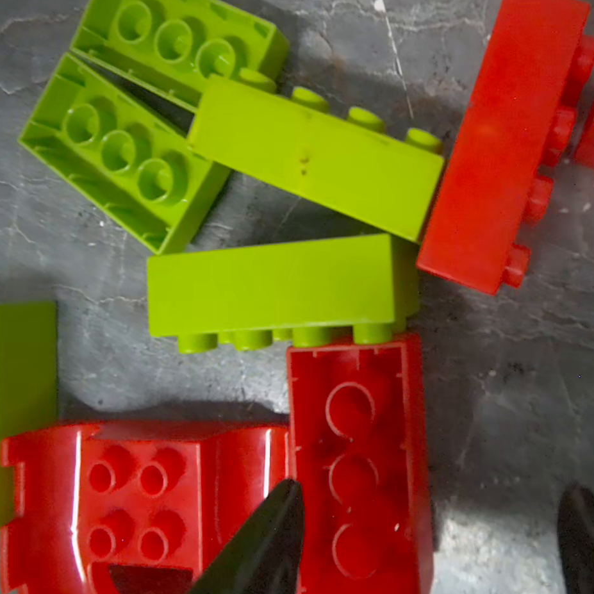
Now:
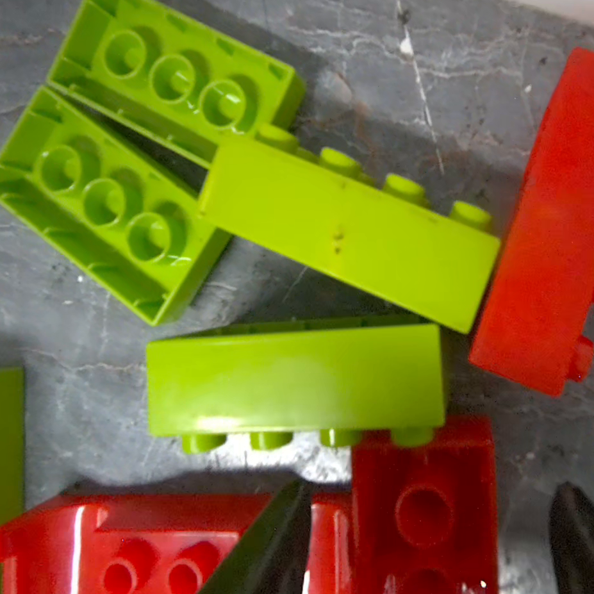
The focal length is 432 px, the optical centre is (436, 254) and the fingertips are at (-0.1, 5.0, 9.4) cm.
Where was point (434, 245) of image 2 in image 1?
[387, 165]
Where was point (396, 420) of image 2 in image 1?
[355, 317]
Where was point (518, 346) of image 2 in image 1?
[459, 251]
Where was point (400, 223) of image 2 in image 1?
[357, 147]
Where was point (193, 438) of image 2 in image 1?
[187, 338]
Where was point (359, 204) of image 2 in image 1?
[322, 131]
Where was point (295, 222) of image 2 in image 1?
[267, 149]
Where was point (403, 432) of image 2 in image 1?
[361, 330]
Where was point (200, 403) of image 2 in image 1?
[191, 306]
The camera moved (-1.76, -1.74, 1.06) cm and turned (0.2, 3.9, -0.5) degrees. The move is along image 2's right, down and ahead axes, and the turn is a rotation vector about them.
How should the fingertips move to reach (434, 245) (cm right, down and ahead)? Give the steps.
In image 1: (387, 165)
Lens distortion: small
Without the rotation = (387, 165) rotated by (-0.2, -3.9, 0.5) degrees = (358, 165)
Shift in y = 165 - 245 = -80 px
Pixels from centre = 165 - 254 = -89 px
Depth = (focal length * move down - pixels from centre * move ahead) / shift = (432 * (-1.74) - (-89) * 1.06) / (-80) = (-751.68 - (-94.34)) / (-80) = -657.34 / (-80) = 8.2 cm
Right of the camera = (x - centre x) * depth / focal length = (434 - 436) * 8.2 / 432 = 0.0 cm
Down from the camera = (y - centre y) * depth / focal length = (245 - 254) * 8.2 / 432 = -0.2 cm
Offset = (right, down, depth) - fingertips = (0.0, -0.2, 8.2) - (-0.1, 5.0, 9.4) = (0.1, -5.2, -1.2) cm
Would closing now pinch that exact spot? no
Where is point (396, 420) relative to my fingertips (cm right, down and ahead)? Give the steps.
In image 1: (355, 317)
Lens distortion: small
Without the rotation = (355, 317) rotated by (-0.2, -3.9, 0.5) degrees = (324, 319)
Shift in y = 319 - 420 = -101 px
Pixels from centre = 319 - 254 = 65 px
Depth = (focal length * move down - pixels from centre * move ahead) / shift = (432 * (-1.74) - 65 * 1.06) / (-101) = (-751.68 - 68.9) / (-101) = -820.58 / (-101) = 8.1 cm
Right of the camera ≈ -0.7 cm
Down from the camera ≈ 2.9 cm
Offset = (right, down, depth) - fingertips = (-0.7, 2.9, 8.1) - (-0.1, 5.0, 9.4) = (-0.6, -2.1, -1.3) cm
Would closing now pinch that exact spot? no
